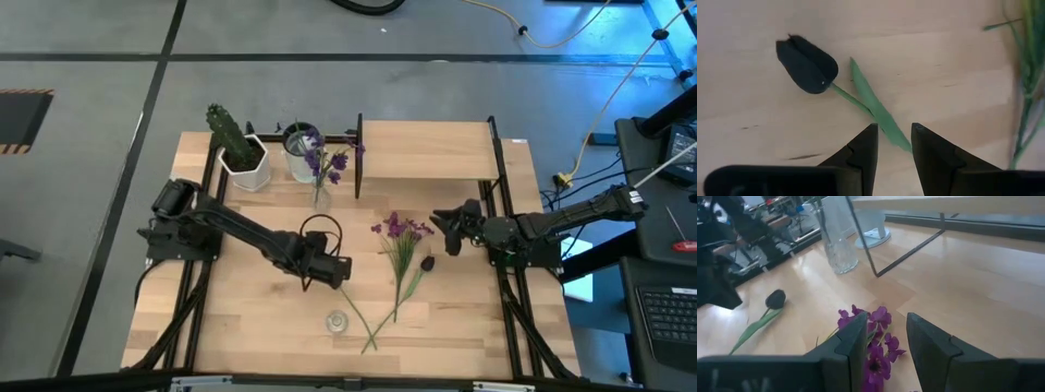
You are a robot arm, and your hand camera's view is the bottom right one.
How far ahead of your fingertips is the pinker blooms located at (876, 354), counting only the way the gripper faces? 2.7 centimeters.
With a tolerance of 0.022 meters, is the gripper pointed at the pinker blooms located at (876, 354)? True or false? False.
